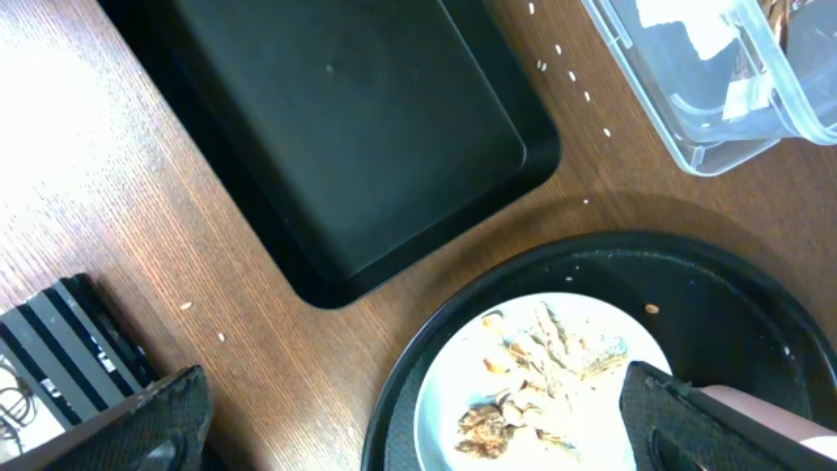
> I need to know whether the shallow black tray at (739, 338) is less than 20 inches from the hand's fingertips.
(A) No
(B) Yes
(B) Yes
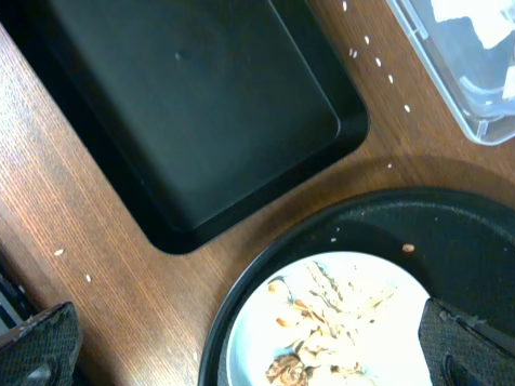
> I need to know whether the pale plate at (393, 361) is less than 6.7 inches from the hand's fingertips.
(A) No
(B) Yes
(A) No
